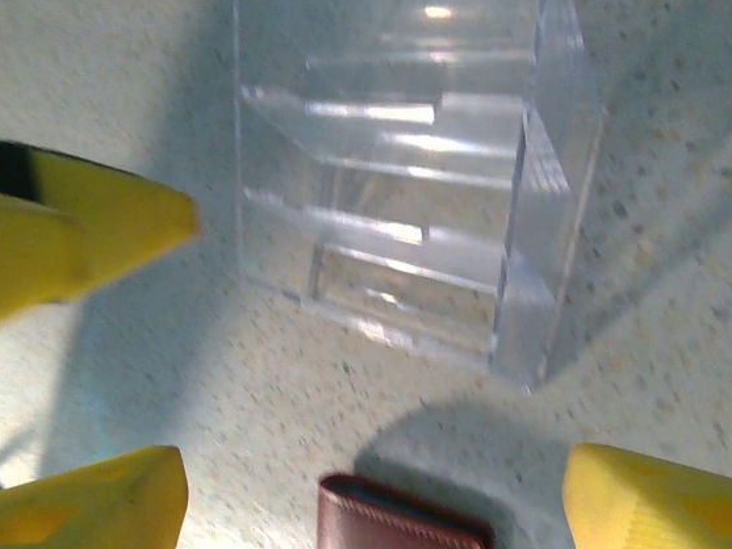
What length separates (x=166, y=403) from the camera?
0.304m

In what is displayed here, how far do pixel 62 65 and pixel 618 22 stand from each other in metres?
0.366

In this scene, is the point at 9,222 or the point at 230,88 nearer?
the point at 9,222

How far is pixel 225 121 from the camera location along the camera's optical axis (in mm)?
263

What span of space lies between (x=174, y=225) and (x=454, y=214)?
0.345 ft

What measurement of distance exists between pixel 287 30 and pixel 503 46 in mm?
108

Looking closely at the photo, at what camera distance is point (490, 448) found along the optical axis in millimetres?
185

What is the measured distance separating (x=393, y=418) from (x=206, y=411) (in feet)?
0.404

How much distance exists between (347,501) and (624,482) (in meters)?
0.150

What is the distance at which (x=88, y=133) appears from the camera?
13.60 inches

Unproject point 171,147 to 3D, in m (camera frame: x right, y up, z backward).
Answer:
(-0.110, 0.072, -0.291)

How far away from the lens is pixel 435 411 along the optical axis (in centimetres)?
19.8

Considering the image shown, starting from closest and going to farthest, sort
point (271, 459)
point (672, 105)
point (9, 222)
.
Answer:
point (9, 222) → point (672, 105) → point (271, 459)

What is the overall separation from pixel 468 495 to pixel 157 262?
0.712ft

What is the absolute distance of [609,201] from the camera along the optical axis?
0.521 ft

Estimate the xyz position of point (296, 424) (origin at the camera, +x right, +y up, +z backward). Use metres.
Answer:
(-0.033, -0.071, -0.241)

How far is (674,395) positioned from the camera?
15.0 centimetres

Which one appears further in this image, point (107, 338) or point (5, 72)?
point (5, 72)

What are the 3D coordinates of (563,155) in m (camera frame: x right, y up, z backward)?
(0.064, 0.038, -0.166)

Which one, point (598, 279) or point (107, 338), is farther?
point (107, 338)

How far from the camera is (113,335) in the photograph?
336 mm

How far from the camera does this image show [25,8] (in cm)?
39.3

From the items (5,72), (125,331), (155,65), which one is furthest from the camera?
(5,72)
